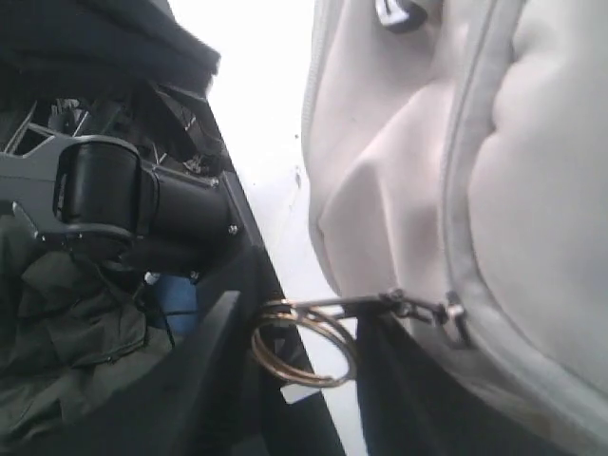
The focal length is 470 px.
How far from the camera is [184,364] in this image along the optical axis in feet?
0.26

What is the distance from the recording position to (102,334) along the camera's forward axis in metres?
0.94

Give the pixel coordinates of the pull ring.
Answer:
(323, 383)

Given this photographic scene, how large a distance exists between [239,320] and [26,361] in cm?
96.3

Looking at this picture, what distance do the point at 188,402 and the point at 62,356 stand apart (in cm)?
97.8

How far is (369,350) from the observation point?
93 millimetres

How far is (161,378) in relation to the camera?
7.6cm

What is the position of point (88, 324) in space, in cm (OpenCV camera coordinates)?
(-43.2, 23.6, 95.2)

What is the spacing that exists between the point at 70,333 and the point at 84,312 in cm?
4.9

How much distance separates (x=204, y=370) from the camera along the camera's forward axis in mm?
79

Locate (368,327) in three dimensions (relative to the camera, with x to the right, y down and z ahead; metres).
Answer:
(0.014, 0.026, 0.100)

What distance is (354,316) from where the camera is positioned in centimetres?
10.7

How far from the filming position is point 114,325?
961 millimetres

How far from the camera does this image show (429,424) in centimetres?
6.6
